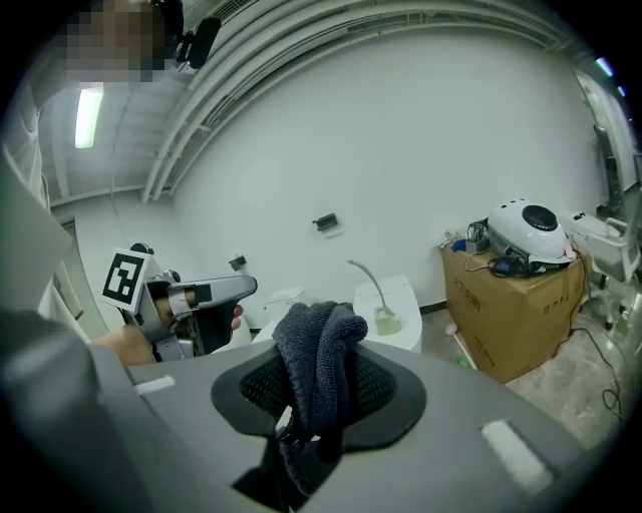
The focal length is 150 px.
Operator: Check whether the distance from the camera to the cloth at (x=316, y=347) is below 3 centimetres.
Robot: No
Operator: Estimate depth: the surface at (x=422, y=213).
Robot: About 99.1 centimetres
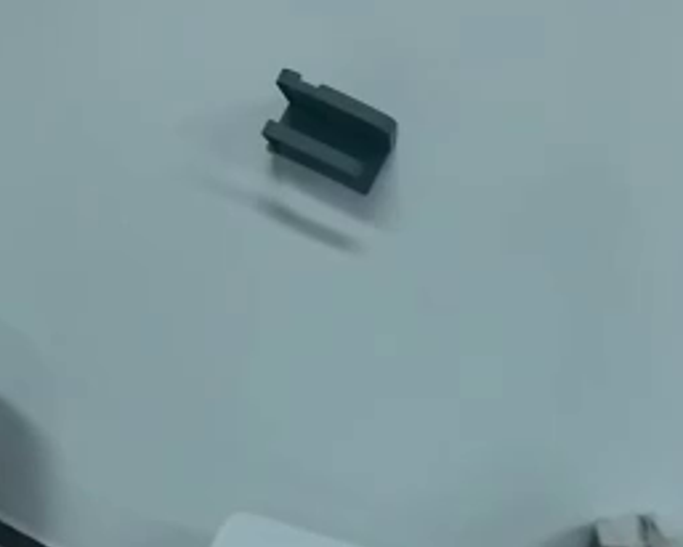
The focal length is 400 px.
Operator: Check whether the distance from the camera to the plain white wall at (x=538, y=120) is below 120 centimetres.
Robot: Yes
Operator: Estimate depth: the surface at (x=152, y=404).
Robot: About 71.9 centimetres
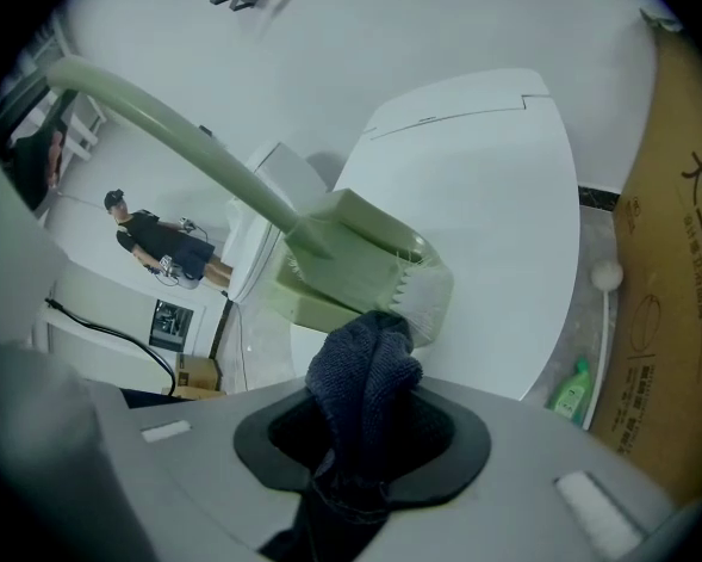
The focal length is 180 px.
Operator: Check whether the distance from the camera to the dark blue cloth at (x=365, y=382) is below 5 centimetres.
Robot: No
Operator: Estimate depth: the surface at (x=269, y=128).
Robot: About 75.5 centimetres
